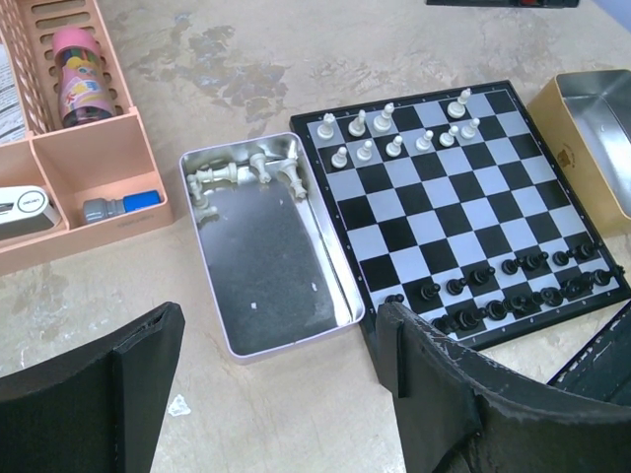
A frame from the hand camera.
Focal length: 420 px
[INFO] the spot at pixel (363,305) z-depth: 0.357 m
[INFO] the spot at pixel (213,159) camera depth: 0.399 m
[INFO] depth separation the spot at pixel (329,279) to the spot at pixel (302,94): 0.085 m
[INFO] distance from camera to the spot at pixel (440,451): 0.090 m
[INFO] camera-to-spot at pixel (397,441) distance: 0.358 m
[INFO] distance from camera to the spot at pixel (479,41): 0.566 m
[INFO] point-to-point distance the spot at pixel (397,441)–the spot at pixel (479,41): 0.503 m
